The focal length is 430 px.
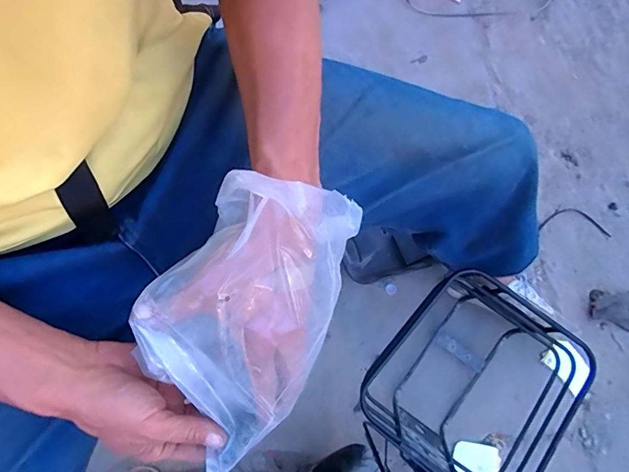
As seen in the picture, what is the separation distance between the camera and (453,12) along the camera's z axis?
3.646ft

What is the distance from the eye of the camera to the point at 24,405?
303 millimetres

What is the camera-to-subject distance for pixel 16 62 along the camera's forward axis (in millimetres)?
216

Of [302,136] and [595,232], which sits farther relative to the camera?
[595,232]

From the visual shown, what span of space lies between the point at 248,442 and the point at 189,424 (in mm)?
53

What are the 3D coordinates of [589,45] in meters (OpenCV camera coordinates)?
(0.673, -0.468, 1.106)

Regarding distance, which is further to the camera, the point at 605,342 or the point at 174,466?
the point at 605,342

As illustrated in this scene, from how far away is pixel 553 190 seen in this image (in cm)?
101.2

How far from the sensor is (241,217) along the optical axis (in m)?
0.343

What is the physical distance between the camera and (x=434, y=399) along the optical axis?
85.5cm

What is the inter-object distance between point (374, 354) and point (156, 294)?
26.18 inches

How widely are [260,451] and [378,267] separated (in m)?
0.440

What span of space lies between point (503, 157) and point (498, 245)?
0.228m

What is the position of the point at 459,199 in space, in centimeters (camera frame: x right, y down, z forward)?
(16.8, -4.3, 51.5)

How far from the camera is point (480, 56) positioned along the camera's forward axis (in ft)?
3.583

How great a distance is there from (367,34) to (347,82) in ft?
2.400

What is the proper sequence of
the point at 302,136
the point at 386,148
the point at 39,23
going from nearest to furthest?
the point at 39,23, the point at 302,136, the point at 386,148

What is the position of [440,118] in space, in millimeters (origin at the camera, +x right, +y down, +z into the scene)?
(135, -127, 476)

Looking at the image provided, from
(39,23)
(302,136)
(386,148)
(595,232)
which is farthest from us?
(595,232)

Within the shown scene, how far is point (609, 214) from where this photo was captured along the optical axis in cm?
100.8

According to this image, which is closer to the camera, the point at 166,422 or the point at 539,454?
the point at 166,422

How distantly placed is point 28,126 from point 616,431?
1082mm

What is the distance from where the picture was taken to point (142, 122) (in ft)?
1.162
